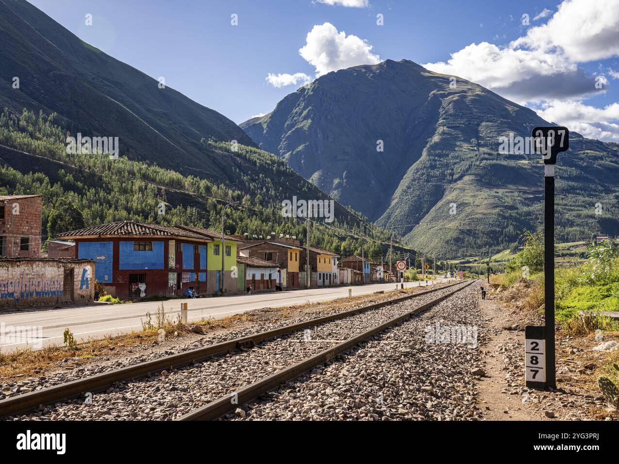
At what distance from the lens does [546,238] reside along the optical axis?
8.33 metres

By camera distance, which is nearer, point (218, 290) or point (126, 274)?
point (126, 274)

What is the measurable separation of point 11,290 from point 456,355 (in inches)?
1147

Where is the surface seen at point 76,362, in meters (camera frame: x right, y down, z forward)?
(-5.09, 2.87, 11.08)

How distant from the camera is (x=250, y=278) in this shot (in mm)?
68472

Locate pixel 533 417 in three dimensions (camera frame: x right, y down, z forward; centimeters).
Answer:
(314, 260, 710)

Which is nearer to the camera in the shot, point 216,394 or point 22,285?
point 216,394

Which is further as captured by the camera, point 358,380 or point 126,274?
point 126,274

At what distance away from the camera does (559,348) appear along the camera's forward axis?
12.7 meters

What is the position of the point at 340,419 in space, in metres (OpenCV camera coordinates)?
(0.39, 2.40, 6.49)

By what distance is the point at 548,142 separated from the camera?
27.1 feet

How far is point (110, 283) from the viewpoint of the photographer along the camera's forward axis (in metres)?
47.0

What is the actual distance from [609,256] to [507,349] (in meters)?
12.7

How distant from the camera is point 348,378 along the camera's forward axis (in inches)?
345

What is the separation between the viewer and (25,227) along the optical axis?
49779mm

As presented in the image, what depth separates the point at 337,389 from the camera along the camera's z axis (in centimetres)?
802

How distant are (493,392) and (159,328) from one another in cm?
1132

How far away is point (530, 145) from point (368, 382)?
499 centimetres

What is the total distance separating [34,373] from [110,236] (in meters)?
39.7

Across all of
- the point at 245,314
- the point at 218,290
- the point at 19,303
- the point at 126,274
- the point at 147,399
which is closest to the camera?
the point at 147,399

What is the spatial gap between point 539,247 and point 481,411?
38211mm
